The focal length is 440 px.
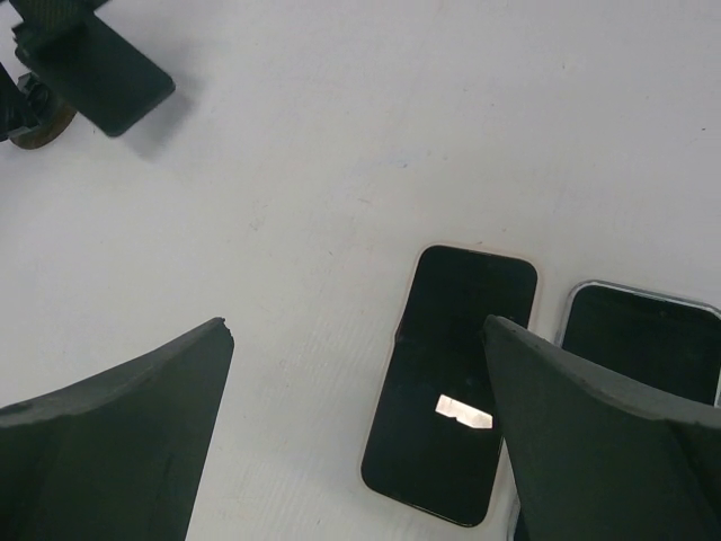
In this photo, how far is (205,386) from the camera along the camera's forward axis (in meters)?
0.125

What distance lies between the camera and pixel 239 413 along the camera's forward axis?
28.5 centimetres

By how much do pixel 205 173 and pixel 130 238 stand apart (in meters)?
0.084

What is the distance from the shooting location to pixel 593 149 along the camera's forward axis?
269mm

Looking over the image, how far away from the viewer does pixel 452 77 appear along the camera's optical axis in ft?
1.037

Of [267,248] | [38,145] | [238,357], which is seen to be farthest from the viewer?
[38,145]

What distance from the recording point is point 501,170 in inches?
11.11

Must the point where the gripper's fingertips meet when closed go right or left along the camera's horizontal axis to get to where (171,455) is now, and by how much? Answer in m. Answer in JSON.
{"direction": "left", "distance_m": 0.044}

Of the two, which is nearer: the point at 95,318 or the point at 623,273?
the point at 623,273

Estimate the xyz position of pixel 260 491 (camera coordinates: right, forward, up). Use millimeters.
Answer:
(-61, 264, -130)

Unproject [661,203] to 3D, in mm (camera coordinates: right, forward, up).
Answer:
(170, 247, 41)

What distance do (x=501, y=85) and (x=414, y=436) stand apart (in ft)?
0.781

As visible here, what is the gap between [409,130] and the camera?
12.33 inches

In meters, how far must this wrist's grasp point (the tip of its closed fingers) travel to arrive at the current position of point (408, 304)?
0.118

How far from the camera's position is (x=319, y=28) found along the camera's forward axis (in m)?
0.373

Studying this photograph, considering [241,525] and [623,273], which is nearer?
[623,273]

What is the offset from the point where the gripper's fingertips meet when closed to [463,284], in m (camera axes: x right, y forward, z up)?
(0.061, 0.107, 0.013)

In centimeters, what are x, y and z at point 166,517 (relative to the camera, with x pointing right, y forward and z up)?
(-4.5, 10.1, -5.6)

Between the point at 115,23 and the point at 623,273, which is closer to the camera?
the point at 623,273

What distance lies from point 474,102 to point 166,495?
0.963 ft

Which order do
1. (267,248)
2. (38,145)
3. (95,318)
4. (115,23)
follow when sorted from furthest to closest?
(115,23), (38,145), (95,318), (267,248)

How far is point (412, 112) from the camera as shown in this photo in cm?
31.7

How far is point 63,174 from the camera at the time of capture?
0.417 m

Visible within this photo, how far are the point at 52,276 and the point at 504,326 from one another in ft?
1.301

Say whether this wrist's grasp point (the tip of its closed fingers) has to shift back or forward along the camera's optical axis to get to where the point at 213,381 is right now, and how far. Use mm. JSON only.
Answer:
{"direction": "back", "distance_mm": 18}

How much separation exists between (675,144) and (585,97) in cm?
6.1
